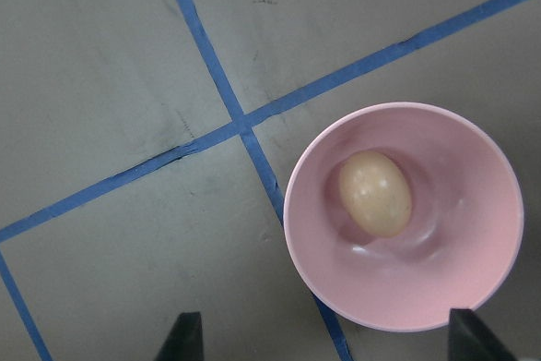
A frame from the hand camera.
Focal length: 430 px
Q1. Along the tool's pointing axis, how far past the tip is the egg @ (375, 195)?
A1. 109 mm.

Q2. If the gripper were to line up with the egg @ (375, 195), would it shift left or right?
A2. Right.

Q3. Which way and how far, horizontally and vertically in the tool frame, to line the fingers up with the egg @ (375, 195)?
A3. 41 mm to the right; 30 mm up.

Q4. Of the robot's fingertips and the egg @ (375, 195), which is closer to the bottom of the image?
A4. The robot's fingertips.

